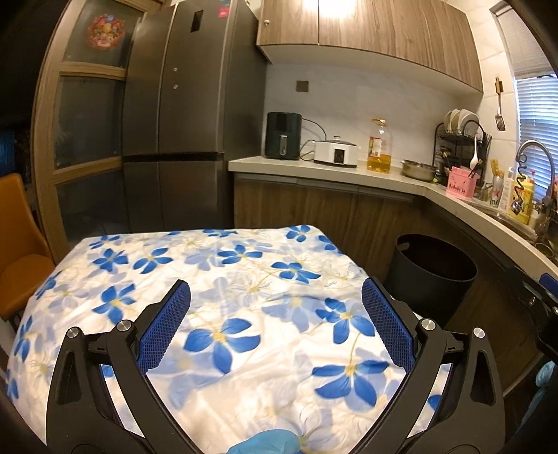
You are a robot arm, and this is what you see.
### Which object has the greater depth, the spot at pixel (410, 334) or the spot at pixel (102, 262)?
spot at pixel (102, 262)

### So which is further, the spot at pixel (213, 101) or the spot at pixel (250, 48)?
spot at pixel (250, 48)

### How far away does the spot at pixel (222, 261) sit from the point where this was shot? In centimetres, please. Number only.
44.4

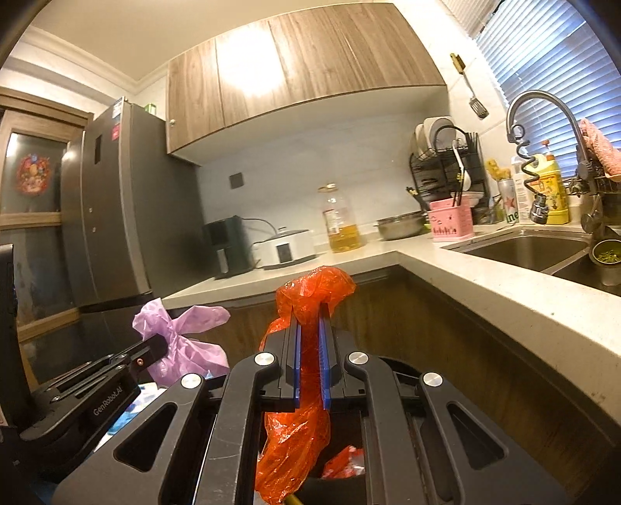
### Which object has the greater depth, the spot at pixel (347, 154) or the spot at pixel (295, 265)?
spot at pixel (347, 154)

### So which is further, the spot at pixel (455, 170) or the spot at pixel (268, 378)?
spot at pixel (455, 170)

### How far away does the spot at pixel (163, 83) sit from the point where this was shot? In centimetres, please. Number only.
137.6

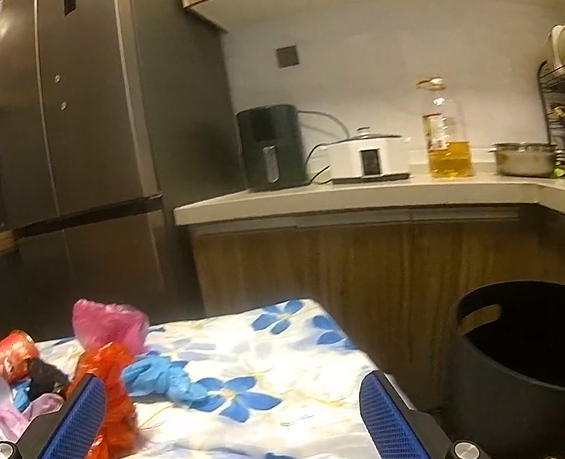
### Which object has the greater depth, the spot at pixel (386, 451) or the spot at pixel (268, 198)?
spot at pixel (268, 198)

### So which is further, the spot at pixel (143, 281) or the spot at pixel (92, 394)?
spot at pixel (143, 281)

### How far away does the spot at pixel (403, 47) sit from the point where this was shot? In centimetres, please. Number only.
125.2

